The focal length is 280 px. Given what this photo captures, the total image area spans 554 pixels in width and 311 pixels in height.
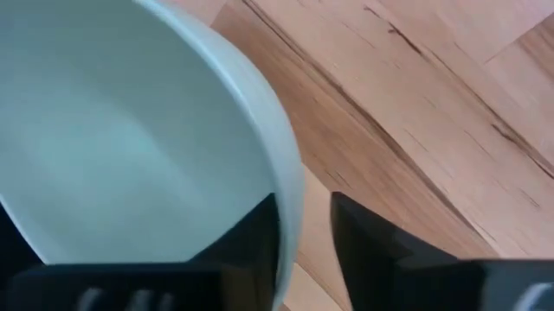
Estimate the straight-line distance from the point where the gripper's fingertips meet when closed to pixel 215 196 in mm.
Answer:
59

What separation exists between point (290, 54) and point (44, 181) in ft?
0.470

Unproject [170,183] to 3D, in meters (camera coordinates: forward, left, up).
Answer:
(0.157, 0.062, -0.015)

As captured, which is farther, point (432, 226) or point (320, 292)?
point (320, 292)

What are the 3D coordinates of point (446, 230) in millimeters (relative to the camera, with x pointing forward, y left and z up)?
(147, -86, -39)

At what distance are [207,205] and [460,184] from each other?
128 millimetres

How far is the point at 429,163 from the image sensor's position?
13.9 centimetres

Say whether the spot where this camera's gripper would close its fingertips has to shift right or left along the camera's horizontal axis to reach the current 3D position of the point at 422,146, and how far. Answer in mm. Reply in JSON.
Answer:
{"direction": "right", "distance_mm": 59}

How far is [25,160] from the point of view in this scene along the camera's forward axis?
0.141 metres

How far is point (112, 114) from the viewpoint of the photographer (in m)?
0.148

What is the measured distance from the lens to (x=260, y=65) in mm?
150

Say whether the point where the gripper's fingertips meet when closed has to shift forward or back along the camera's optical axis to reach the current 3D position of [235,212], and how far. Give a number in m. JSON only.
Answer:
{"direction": "forward", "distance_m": 0.032}

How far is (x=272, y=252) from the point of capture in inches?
3.12

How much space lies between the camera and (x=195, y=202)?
0.499 ft

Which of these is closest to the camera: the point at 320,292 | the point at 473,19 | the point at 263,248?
the point at 263,248

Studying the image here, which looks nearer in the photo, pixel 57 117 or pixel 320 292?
pixel 57 117

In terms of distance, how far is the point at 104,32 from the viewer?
0.119m

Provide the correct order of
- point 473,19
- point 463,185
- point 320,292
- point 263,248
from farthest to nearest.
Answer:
point 320,292 → point 463,185 → point 473,19 → point 263,248

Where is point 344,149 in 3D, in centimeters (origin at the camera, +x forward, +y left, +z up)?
(15.1, -3.4, 0.3)

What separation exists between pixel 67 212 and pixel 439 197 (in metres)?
0.195

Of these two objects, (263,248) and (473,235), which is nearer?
(263,248)

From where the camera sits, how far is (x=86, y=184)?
0.494 feet

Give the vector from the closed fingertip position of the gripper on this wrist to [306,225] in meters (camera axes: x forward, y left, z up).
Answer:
(0.063, -0.005, -0.024)

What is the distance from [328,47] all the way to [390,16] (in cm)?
3.0

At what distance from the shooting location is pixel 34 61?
0.411ft

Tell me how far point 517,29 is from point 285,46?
0.316 ft

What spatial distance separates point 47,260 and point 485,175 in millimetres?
220
